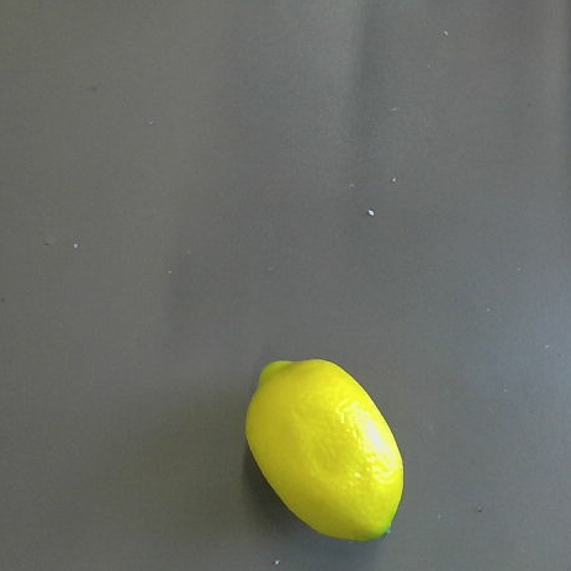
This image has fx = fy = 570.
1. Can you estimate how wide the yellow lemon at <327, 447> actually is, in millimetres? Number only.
59
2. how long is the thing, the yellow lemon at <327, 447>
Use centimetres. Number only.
9.3
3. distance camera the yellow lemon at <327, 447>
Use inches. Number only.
9.6
